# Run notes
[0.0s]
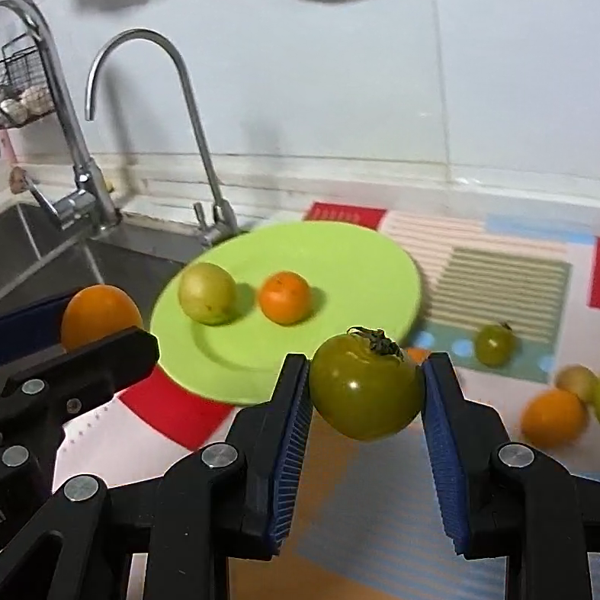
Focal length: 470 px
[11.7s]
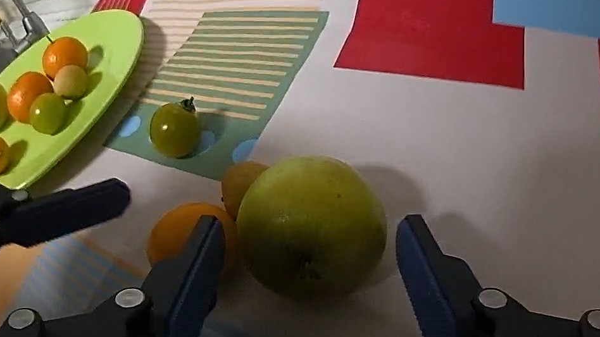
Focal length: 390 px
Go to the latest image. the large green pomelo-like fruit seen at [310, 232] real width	0.045 metres.
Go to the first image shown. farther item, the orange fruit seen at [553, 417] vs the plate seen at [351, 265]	The plate.
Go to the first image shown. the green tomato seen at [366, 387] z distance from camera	0.107 metres.
